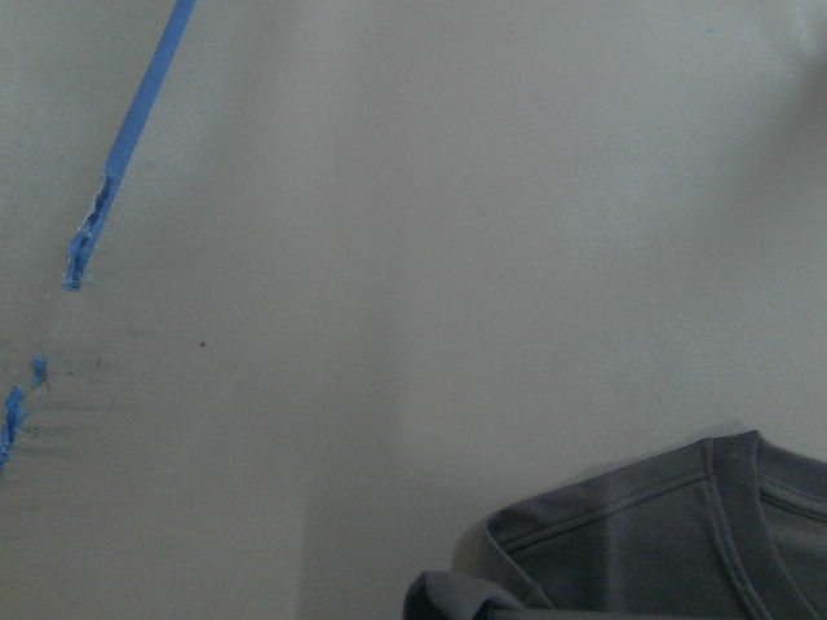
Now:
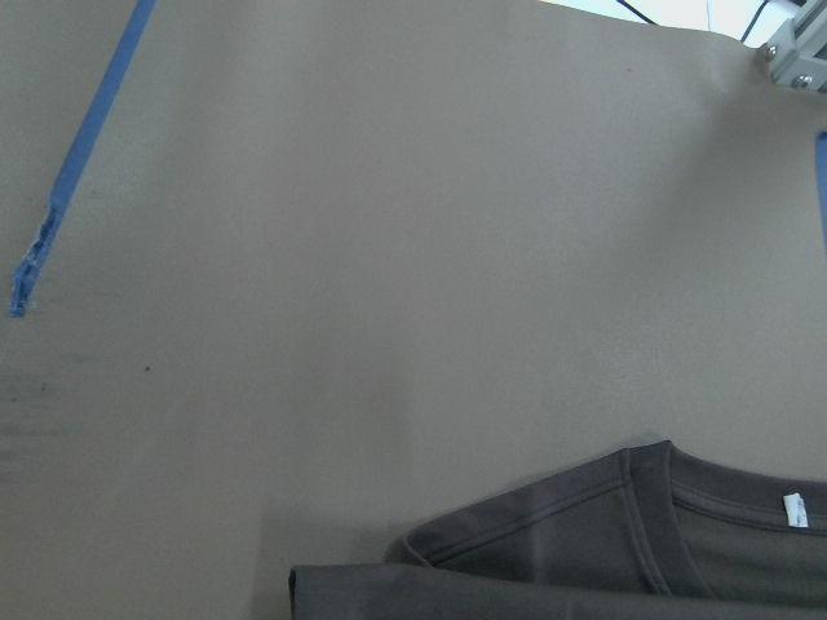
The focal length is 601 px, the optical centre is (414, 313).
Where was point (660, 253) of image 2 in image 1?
[746, 228]
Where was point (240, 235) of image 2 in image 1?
[297, 207]
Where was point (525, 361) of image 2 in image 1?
[597, 342]
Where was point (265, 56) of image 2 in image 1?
[321, 21]
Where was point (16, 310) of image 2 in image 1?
[71, 283]
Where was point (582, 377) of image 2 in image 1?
[659, 361]
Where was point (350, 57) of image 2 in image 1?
[410, 21]
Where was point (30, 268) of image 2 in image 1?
[85, 239]
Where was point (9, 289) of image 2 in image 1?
[64, 262]
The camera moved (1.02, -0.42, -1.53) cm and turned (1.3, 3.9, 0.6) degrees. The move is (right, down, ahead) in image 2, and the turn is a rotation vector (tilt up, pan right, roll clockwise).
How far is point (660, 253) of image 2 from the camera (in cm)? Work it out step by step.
Match in image 1: (746, 228)
Lens distortion: small
Corrected for the turn = (746, 228) rotated by (-1.3, -3.9, -0.6) degrees = (693, 241)
Disparity in x = 693 - 660 = 33 px
Pixels from centre = 693 - 414 = 279 px
Depth = (focal length × move right - pixels from centre × move ahead) / disparity = (601 × 1.02 - 279 × (-1.53)) / 33 = (613.02 - (-426.87)) / 33 = 1039.89 / 33 = 31.5 cm
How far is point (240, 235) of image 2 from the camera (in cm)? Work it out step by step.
Match in image 1: (297, 207)
Lens distortion: small
Corrected for the turn = (297, 207) rotated by (-1.3, -3.9, -0.6) degrees = (253, 221)
Disparity in y = 221 - 235 = -14 px
Pixels from centre = 221 - 313 = -92 px
Depth = (focal length × move down - pixels from centre × move ahead) / disparity = (601 × (-0.42) - (-92) × (-1.53)) / (-14) = (-252.42 - 140.76) / (-14) = -393.18 / (-14) = 28.1 cm
